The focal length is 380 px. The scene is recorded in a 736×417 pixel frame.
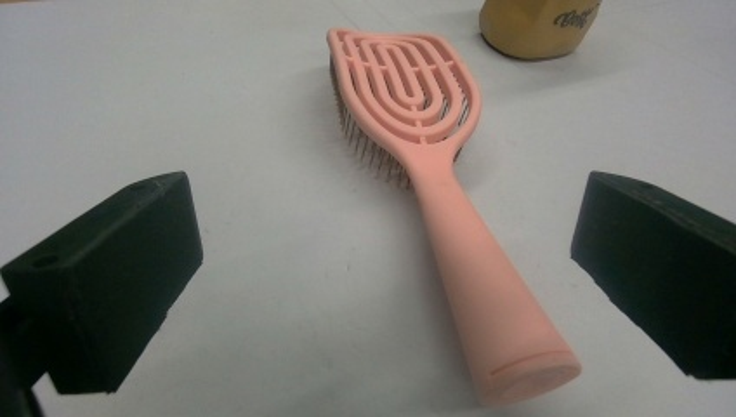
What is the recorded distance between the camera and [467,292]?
0.125 meters

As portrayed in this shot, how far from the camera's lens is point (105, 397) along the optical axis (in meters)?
0.121

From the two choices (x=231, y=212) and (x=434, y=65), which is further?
(x=434, y=65)

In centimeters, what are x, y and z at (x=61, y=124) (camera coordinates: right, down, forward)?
(-16.6, -4.6, 20.1)

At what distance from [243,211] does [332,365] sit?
81 millimetres

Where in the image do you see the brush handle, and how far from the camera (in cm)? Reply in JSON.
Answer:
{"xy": [473, 287], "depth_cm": 12.4}

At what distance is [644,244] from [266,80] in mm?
229

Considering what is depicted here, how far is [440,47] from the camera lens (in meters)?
0.217

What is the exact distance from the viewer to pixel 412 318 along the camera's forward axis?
5.76 inches

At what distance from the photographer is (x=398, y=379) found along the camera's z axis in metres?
0.131

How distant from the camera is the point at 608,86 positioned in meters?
0.277

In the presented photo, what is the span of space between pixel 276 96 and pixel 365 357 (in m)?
0.168

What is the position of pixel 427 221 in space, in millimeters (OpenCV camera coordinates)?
(23, 5, 149)

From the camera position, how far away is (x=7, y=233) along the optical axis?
0.509 ft

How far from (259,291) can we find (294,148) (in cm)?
8.5

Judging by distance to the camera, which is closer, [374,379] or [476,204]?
[374,379]

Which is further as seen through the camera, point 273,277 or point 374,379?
point 273,277

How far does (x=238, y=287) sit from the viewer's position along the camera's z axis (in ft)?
0.488
